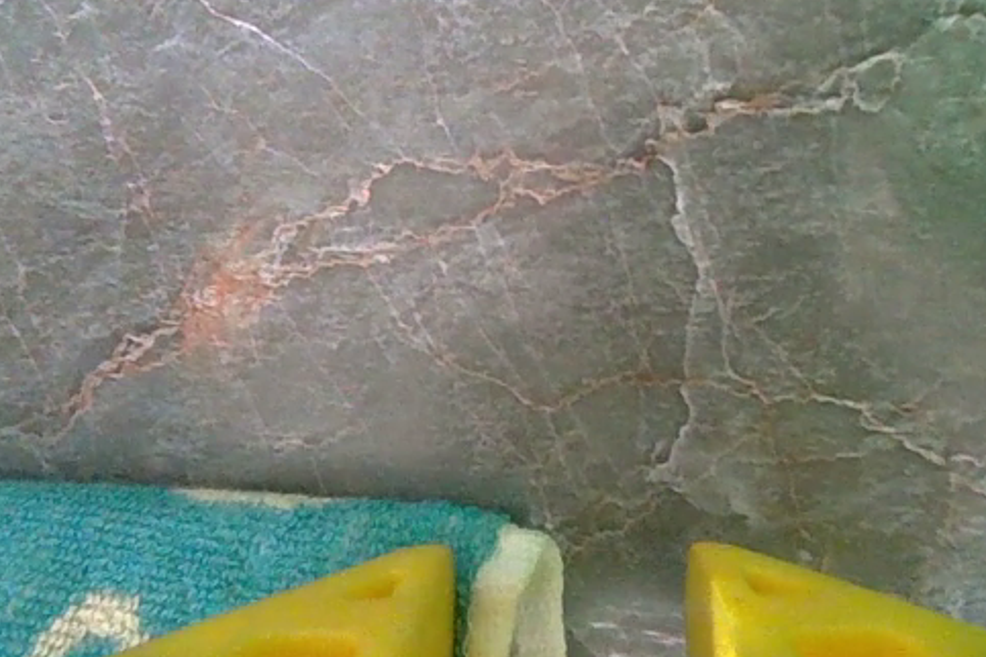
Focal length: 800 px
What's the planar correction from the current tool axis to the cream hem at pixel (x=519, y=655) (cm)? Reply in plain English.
Slide 0.6 centimeters left and 0.9 centimeters down.
